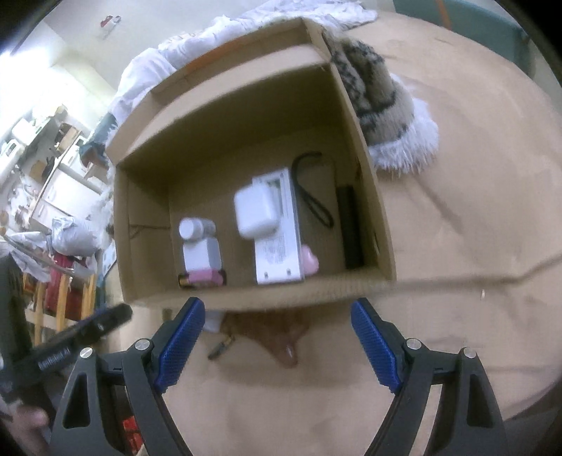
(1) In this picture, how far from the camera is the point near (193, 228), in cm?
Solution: 23 centimetres
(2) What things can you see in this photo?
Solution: An open box, small white items, a black cord, a grey fluffy item, a table and gripper jaws.
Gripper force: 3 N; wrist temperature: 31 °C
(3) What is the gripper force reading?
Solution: 3 N
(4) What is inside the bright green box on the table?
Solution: The box is brown, and it holds small white items and a black cord.
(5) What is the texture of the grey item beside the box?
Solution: It looks soft and fluffy, with shaggy, pale fringes at one end.
